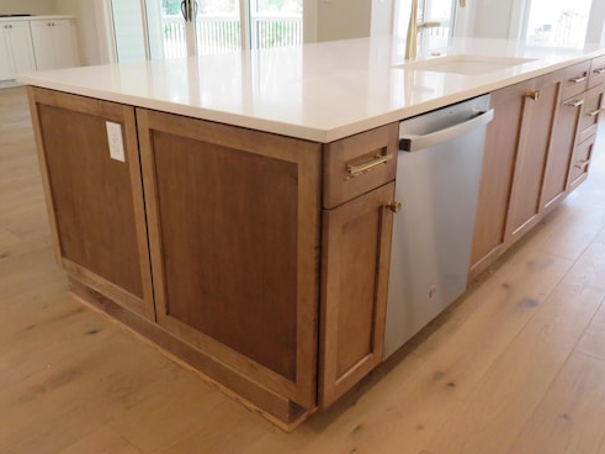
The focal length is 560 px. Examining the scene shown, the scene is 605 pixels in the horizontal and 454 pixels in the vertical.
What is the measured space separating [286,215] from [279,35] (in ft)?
14.5

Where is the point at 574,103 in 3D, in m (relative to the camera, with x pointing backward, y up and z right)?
(-2.73, 0.60, 1.31)

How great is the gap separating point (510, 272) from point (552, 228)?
0.62m

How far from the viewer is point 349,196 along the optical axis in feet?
4.36

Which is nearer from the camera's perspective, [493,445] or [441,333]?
[493,445]

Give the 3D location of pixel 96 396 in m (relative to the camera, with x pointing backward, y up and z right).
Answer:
(-1.69, -0.52, -0.63)

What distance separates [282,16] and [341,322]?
4402 mm

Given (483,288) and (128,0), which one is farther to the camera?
(128,0)

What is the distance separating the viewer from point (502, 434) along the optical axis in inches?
61.4

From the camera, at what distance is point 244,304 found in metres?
1.53

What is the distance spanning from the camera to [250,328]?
1.55 m

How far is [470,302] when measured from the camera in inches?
88.3

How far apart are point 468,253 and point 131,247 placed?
3.93 ft

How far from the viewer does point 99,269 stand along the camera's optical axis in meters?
2.02

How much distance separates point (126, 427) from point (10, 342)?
672 mm

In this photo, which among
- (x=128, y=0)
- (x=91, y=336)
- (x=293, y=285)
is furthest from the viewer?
(x=128, y=0)

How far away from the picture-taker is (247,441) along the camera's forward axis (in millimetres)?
1528

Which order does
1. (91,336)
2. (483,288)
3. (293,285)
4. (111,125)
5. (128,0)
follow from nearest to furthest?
(293,285) < (111,125) < (91,336) < (483,288) < (128,0)

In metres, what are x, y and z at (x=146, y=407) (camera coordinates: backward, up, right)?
(-1.64, -0.53, -0.46)

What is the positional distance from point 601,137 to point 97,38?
569 cm

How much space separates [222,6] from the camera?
18.6 ft

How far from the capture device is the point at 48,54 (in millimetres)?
7035

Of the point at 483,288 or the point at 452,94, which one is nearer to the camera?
the point at 452,94
